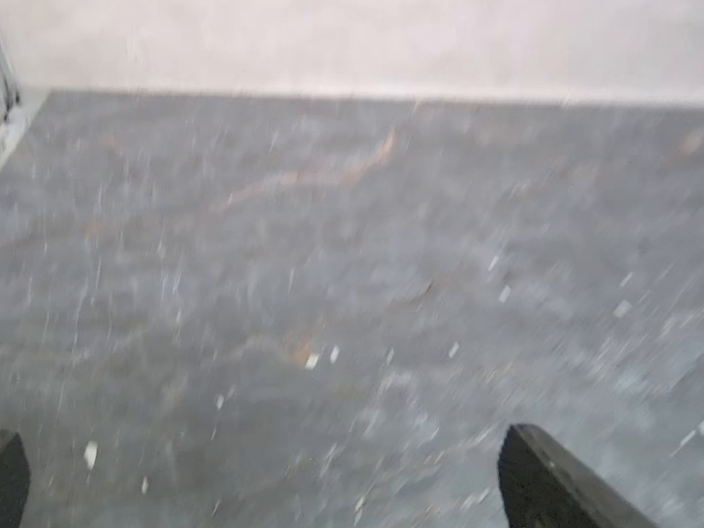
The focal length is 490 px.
Out of the spot at pixel <70, 427> and the spot at pixel <697, 454>, closest to the camera is the spot at pixel <70, 427>.
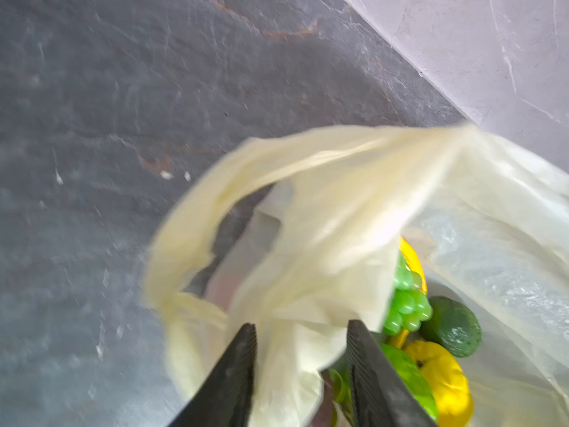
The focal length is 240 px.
Out of the spot at pixel <472, 109> and the spot at pixel <158, 122>, closest to the camera is the spot at pixel <158, 122>.
